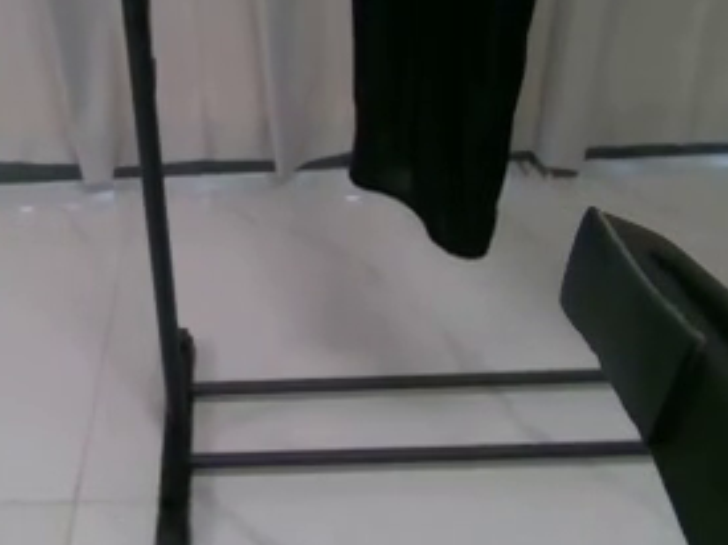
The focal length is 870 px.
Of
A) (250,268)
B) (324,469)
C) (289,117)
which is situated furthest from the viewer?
(289,117)

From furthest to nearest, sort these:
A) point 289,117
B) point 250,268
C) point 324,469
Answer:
point 289,117
point 250,268
point 324,469

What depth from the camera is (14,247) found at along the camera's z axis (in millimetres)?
1509

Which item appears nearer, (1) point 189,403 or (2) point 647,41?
(1) point 189,403

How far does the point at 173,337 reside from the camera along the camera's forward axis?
3.390 ft

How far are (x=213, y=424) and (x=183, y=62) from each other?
84.6 cm

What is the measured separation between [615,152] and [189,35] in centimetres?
91.2

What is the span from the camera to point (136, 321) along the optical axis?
134.2 cm

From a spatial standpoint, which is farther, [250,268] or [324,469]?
[250,268]

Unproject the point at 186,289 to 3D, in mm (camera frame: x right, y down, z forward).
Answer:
(-297, 29, 1429)

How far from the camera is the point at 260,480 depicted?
1069 millimetres

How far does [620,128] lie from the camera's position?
1.903 metres

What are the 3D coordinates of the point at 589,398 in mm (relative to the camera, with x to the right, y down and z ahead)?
(291, 168, 1250)

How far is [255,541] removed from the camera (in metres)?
0.991

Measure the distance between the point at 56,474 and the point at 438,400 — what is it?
0.520m

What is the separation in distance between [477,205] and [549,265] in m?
0.650

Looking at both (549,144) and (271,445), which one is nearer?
(271,445)

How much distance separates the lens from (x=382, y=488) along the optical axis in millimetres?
1076

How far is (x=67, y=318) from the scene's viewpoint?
132.9cm

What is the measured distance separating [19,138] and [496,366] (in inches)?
42.44

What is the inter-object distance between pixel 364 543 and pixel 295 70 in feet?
3.325

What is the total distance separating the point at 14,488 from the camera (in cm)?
102.0

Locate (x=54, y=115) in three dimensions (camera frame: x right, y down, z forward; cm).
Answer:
(-63.4, -32.8, 169.5)
